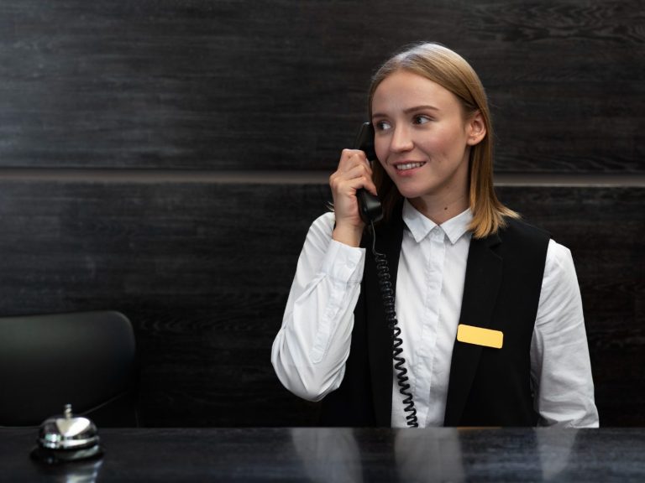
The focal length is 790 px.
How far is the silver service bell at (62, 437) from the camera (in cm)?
109.7
